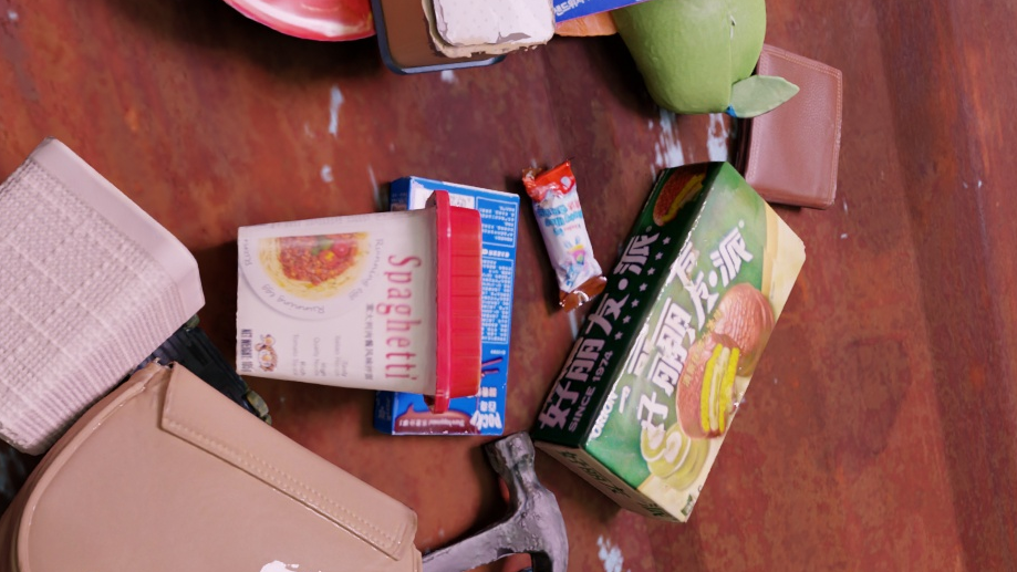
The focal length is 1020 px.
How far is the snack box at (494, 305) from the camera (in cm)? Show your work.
Opposite edges: (456, 183), (438, 436)
Physical span ≈ 16.0 cm
Span in pixels = √((456 - 438)² + (436 - 183)²) = 254 px
Depth = focal length · physical span / span in pixels = 1020 · 16.0 / 254 = 64.3 cm
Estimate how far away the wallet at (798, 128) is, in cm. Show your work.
Opposite edges: (800, 55), (783, 204)
Physical span ≈ 12.2 cm
Span in pixels = √((800 - 783)² + (204 - 55)²) = 150 px
Depth = focal length · physical span / span in pixels = 1020 · 12.2 / 150 = 83.0 cm
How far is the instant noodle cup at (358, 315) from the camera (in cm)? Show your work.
Opposite edges: (236, 301), (481, 301)
Physical span ≈ 13.2 cm
Span in pixels = 481 - 236 = 245 px
Depth = focal length · physical span / span in pixels = 1020 · 13.2 / 245 = 55.0 cm
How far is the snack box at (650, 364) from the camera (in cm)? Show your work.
Opposite edges: (752, 187), (600, 492)
Physical span ≈ 24.6 cm
Span in pixels = √((752 - 600)² + (492 - 187)²) = 341 px
Depth = focal length · physical span / span in pixels = 1020 · 24.6 / 341 = 73.6 cm
